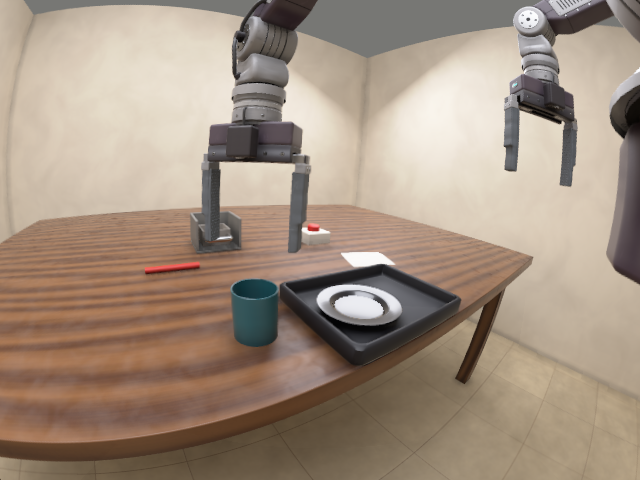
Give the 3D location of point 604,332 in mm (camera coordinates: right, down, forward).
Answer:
(1845, 600, 920)

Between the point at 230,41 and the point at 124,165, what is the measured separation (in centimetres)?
132.3

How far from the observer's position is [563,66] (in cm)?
96.1

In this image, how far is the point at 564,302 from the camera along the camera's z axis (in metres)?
1.204

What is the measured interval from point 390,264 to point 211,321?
1.752ft

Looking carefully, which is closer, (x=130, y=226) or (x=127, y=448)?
(x=127, y=448)

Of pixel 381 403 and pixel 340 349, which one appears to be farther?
pixel 381 403

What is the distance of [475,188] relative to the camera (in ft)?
5.760

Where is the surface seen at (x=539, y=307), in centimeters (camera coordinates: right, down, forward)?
(153.2, 47.1, 136.4)

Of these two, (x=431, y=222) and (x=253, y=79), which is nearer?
(x=253, y=79)

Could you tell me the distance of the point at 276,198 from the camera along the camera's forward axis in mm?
2368

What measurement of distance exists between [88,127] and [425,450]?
277.8cm

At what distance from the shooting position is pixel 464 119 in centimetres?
173.5

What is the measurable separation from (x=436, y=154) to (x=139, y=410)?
7.681ft

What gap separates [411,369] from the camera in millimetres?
1329

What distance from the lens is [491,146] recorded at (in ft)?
5.221

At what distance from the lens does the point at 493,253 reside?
993 millimetres

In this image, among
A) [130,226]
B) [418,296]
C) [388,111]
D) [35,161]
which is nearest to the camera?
[418,296]

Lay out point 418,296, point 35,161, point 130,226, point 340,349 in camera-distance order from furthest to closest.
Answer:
point 35,161, point 130,226, point 418,296, point 340,349

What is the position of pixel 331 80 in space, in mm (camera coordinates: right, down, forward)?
(115, -1602, 2333)

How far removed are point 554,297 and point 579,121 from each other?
118.7 cm

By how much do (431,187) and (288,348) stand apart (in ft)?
6.843

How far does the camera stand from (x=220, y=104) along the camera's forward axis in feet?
6.058
